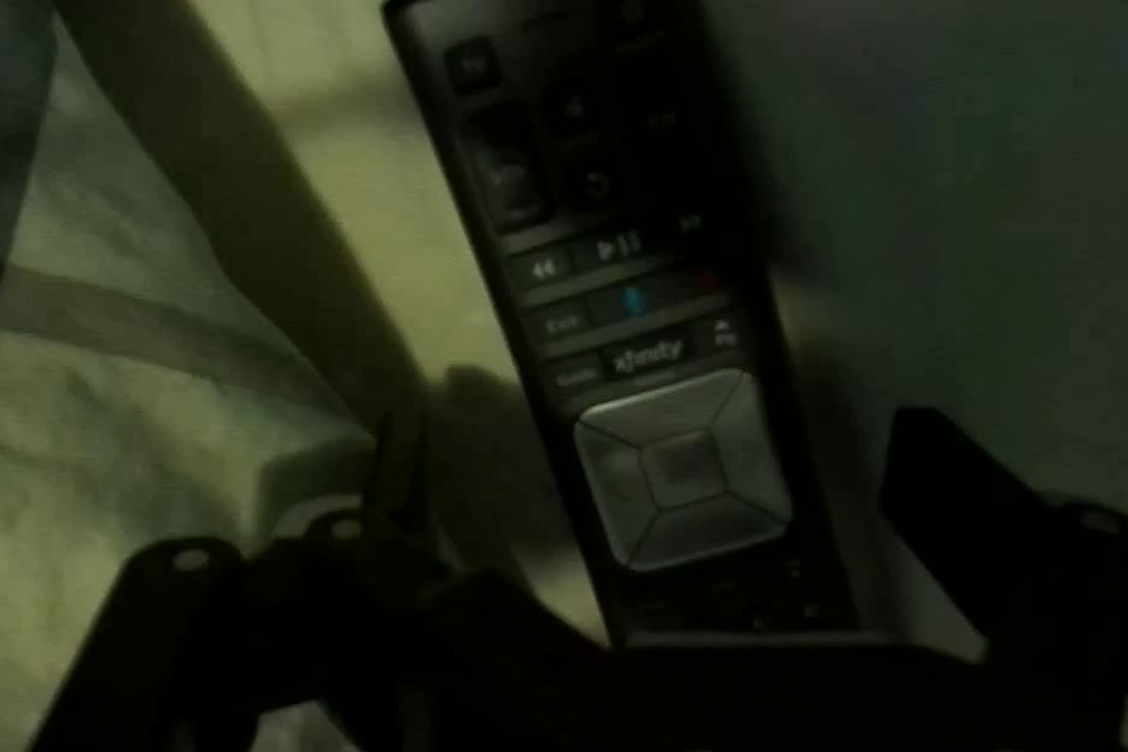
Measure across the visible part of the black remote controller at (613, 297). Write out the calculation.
Actual size ≈ 4.5 cm
Opposite edges: (503, 327), (760, 259)
Apparent size = √((760 - 503)² + (327 - 259)²) = 266 px
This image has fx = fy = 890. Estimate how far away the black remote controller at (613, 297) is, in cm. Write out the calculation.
Distance from the camera = focal length × actual size / apparent size = 890 × 4.5 / 266 = 15.1 cm
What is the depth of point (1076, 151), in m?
0.158
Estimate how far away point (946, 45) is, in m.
0.152
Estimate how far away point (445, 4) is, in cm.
14.2
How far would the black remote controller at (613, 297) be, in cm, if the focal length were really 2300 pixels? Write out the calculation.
Distance from the camera = focal length × actual size / apparent size = 2300 × 4.5 / 266 = 38.9 cm
